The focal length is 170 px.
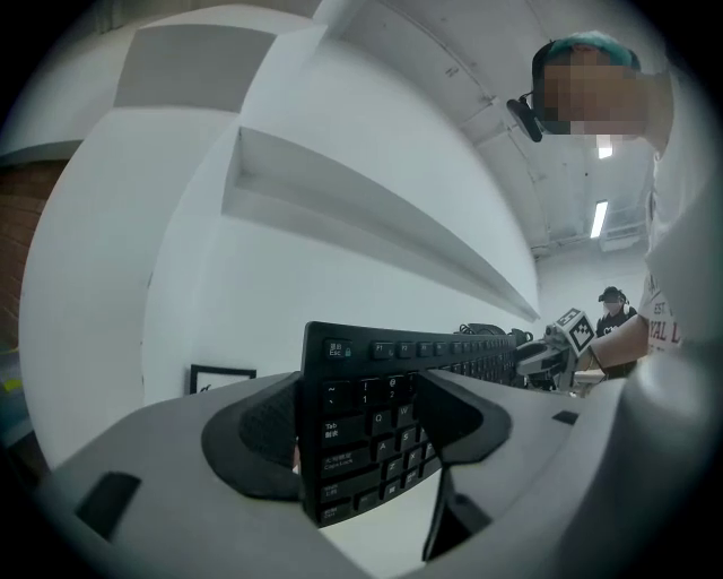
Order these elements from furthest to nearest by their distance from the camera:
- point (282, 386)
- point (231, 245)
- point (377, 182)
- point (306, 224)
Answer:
point (306, 224) > point (377, 182) > point (231, 245) > point (282, 386)

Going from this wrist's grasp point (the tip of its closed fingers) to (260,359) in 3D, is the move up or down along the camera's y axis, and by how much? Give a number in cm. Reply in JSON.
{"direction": "down", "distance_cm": 11.9}

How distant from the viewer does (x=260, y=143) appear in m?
0.292

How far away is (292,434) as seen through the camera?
74 mm

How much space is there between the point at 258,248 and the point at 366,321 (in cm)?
38.2

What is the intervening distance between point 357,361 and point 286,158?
486 mm

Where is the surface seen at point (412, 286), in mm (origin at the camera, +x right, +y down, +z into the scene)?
(201, -8, 681)

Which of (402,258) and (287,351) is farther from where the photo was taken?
(402,258)

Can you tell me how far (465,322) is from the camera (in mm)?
905

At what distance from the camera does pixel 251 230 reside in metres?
0.385

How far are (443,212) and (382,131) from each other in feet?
1.232

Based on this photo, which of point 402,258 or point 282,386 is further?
point 402,258

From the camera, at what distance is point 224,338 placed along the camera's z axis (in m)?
0.323

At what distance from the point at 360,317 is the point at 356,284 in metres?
0.105

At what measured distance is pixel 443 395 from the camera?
0.076 meters

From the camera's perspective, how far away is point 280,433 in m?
0.066

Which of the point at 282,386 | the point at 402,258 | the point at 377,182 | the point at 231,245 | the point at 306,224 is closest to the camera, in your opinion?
the point at 282,386

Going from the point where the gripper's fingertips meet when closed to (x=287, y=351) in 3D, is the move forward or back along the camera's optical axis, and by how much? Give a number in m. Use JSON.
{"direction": "forward", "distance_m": 0.290}

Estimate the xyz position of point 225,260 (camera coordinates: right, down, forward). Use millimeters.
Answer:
(-335, -68, 345)

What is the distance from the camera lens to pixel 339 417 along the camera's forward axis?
8.5 centimetres

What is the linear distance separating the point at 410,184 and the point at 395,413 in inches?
23.84

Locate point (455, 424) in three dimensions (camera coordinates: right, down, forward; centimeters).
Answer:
(4.5, 6.6, 6.4)

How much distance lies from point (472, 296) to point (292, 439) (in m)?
1.179

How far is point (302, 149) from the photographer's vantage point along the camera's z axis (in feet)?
1.064

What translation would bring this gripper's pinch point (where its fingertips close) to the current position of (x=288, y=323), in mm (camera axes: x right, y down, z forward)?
(-201, 38, 304)

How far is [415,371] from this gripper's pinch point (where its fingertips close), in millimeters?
29
